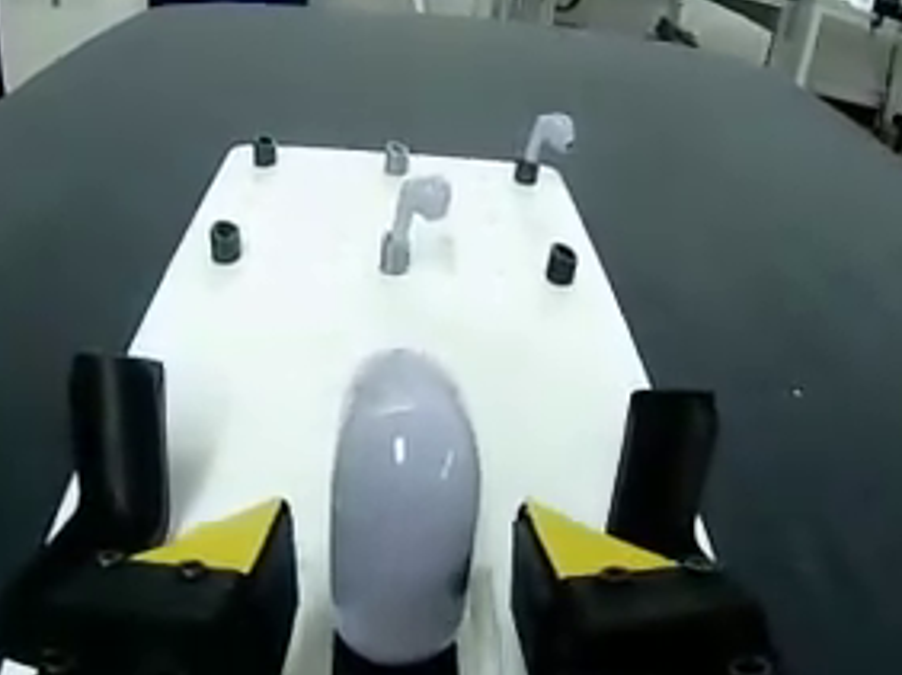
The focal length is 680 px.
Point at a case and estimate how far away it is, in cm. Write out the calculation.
Location: (407, 475)
Opposite edges: (332, 505), (479, 515)
Size in the image = √((479 − 332)² + (515 − 505)²) = 147 px
True size ≈ 2.3 cm
Depth = focal length × true size / size in the image = 680 × 2.3 / 147 = 10.6 cm
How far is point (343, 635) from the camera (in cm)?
9.8
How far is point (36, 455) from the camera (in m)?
0.161
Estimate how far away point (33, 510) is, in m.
0.145
